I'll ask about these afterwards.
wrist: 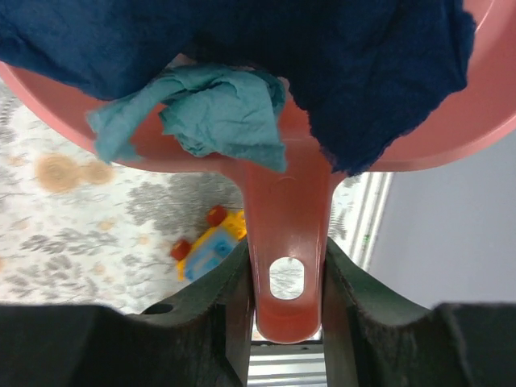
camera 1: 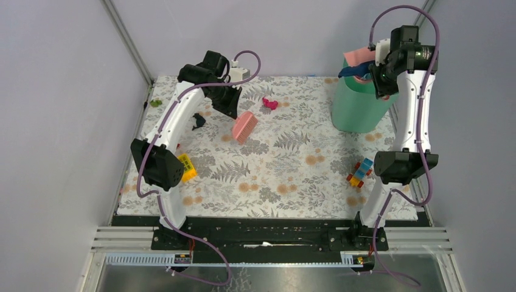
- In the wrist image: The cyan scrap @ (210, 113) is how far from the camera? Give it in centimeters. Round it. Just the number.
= 8
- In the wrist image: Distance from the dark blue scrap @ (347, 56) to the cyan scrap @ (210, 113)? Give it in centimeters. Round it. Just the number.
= 3
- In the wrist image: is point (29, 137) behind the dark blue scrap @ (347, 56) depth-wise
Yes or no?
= yes
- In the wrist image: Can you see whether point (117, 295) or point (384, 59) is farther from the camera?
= point (117, 295)
